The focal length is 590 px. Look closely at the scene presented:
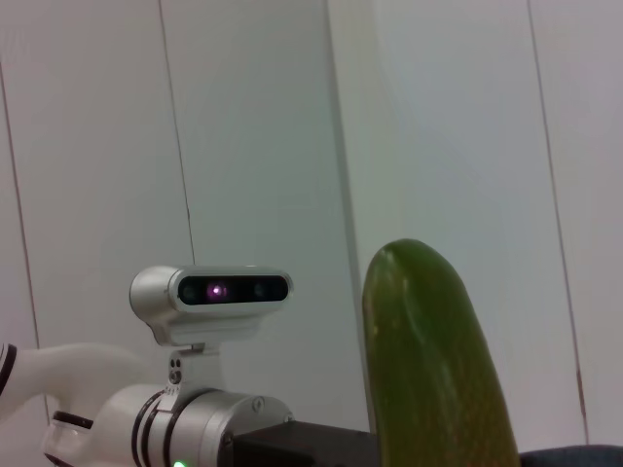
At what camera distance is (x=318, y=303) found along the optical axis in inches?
48.74

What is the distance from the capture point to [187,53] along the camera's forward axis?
1182 millimetres

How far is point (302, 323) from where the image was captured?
1.24m

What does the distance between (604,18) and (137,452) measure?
0.43m

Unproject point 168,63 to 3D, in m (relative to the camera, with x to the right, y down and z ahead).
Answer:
(-0.297, -0.343, 1.181)

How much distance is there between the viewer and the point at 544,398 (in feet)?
1.94

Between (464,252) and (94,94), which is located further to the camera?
(94,94)

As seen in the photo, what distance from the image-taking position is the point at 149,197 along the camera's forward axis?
1.20m

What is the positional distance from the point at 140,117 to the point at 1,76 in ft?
0.91

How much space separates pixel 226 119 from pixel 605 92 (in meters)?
0.86

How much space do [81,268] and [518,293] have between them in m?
0.91

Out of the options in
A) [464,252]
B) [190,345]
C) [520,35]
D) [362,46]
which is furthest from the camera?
[362,46]

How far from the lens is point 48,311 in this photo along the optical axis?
3.981ft

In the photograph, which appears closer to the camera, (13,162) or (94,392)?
(94,392)

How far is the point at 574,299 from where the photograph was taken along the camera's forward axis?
1.740ft

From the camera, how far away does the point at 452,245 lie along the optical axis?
0.74 m

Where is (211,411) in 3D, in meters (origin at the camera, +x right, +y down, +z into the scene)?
(-0.052, 0.087, 0.293)

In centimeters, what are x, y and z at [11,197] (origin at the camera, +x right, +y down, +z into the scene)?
(-61.2, -7.8, 118.8)

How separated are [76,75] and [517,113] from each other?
92.4 cm

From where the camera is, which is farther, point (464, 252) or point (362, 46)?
point (362, 46)

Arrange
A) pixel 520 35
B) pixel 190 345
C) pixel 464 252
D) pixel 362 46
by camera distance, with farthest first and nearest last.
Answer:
pixel 362 46
pixel 464 252
pixel 520 35
pixel 190 345

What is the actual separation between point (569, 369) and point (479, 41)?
33.5 cm

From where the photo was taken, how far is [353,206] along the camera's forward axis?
1.16 metres
